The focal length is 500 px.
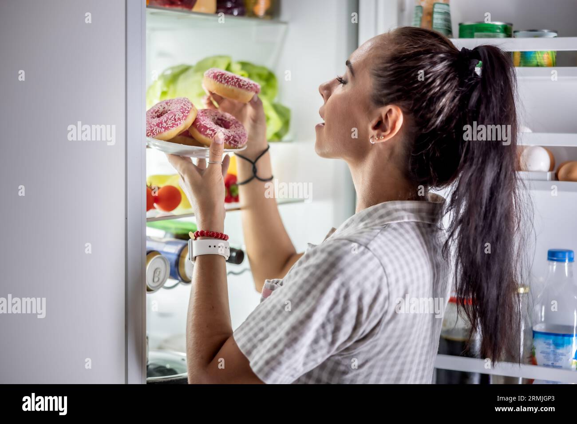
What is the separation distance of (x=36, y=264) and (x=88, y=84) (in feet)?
0.82

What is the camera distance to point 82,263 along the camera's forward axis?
0.69m

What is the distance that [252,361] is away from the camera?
0.65 m

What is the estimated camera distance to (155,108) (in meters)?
0.86

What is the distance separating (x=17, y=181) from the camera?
0.65m

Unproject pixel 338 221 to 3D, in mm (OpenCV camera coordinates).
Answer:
(134, 26, 1342)

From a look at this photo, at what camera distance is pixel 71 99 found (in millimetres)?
676

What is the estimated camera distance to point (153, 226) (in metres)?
1.12

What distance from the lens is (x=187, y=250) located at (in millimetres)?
1008

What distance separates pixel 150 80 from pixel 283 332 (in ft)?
2.39

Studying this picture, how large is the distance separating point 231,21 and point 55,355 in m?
0.83

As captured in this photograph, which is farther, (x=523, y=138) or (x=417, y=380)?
(x=523, y=138)

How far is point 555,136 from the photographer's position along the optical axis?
1.02m

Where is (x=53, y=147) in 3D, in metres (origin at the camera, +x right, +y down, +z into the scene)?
(-0.31, -0.09, 0.67)

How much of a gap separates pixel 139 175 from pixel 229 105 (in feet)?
1.60

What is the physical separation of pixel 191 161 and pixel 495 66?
20.5 inches

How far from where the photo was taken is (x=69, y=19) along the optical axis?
67 cm

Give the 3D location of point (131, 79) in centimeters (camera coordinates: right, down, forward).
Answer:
(-22, -19, 71)

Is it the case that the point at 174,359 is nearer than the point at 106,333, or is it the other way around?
the point at 106,333

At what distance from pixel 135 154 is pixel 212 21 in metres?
0.57
